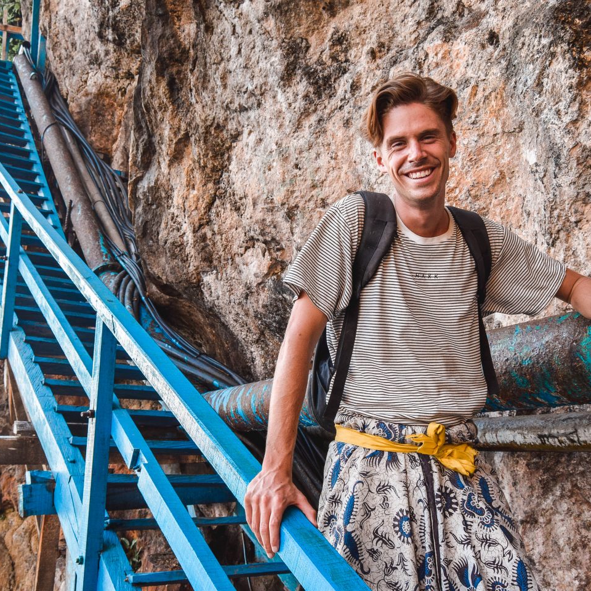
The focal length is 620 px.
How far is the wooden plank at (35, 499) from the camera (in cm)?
324.8
